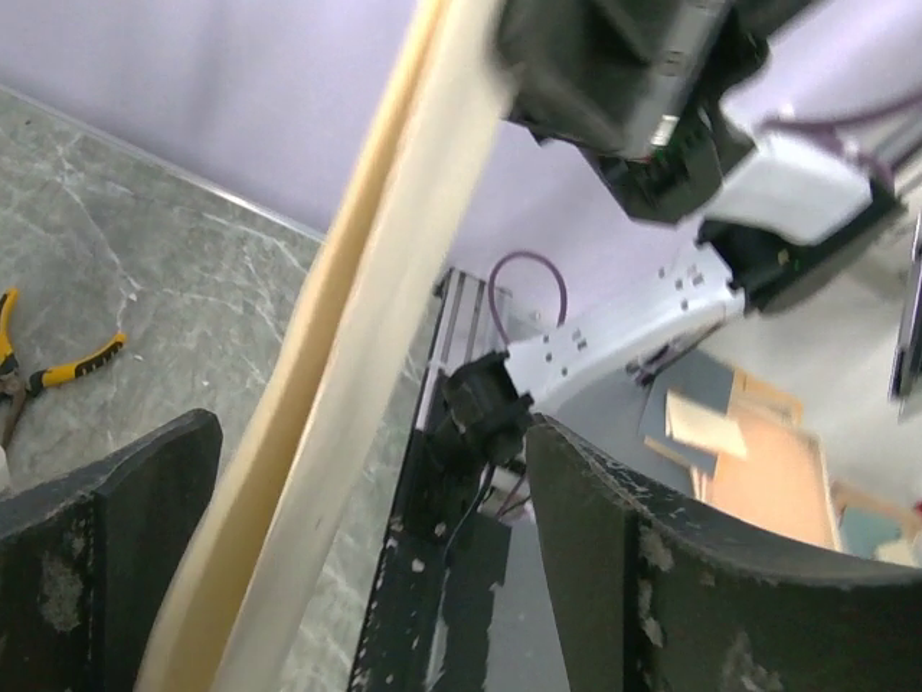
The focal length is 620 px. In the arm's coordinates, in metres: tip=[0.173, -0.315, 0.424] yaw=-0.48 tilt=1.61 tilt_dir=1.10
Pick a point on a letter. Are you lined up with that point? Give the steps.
Letter: at (363, 317)
Going straight down, the gripper lands: below the image
Offset right in the image: about -0.014 m
Offset up in the image: about -0.003 m
Image right, in the arm's axes = (cos(yaw), sin(yaw)) = (cos(-0.48), sin(-0.48)) = (0.887, -0.462)
Image up, in the arm's axes = (-sin(yaw), cos(yaw)) = (0.462, 0.887)
Move = offset right * image right + offset up * image up = -0.014 * (0.887, -0.462) + (-0.003) * (0.462, 0.887) = (-0.014, 0.004) m
New position = tip + move = (0.173, -0.315) + (-0.014, 0.004) = (0.159, -0.311) m
Distance to move = sqrt((-0.014)^2 + 0.004^2) = 0.015 m
Lined up (within 0.02 m)? 0.015 < 0.02, so yes
